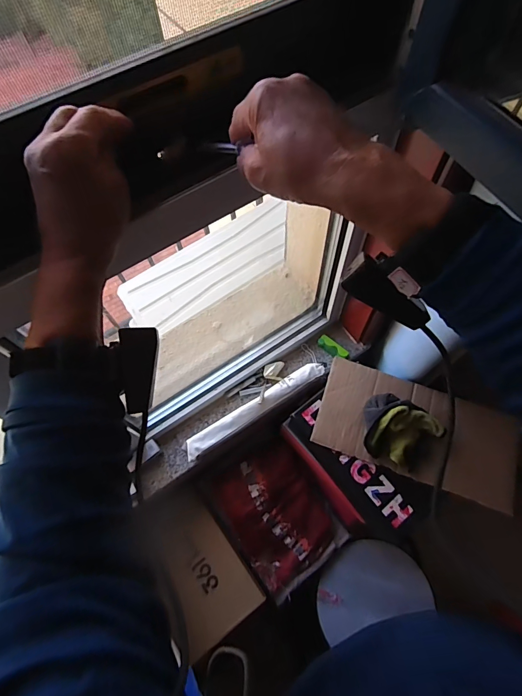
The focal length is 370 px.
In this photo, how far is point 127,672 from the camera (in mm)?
196

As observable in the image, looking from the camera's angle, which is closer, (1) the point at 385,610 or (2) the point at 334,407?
(2) the point at 334,407

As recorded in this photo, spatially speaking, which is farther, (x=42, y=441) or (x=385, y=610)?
(x=385, y=610)

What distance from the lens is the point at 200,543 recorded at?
87.2 cm

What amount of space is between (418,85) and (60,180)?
316mm

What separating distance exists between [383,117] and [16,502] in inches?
20.98

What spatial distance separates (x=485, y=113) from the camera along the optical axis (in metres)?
0.300

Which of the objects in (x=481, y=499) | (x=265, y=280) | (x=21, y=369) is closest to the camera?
(x=21, y=369)

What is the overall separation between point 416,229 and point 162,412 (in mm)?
688

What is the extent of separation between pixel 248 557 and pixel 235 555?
0.151 feet

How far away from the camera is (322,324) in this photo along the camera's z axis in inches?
35.34

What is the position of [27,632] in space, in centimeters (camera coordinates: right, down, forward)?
(-12.5, 15.3, 20.1)

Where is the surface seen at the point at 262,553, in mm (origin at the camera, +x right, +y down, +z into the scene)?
(3, 484, 882)

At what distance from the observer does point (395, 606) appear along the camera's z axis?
901 mm

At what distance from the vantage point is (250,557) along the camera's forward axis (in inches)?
34.83

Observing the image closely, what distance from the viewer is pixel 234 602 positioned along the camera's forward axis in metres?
0.820

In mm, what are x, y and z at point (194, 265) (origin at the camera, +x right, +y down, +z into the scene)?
(-248, -306, 1388)

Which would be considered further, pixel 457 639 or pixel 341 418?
pixel 341 418

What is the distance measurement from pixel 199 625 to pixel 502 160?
960 mm

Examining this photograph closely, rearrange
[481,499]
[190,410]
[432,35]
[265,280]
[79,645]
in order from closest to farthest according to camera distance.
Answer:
1. [79,645]
2. [432,35]
3. [481,499]
4. [190,410]
5. [265,280]

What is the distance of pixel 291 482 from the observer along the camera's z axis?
0.930 meters

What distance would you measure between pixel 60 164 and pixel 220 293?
40.23 inches

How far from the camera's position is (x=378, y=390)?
29.90 inches
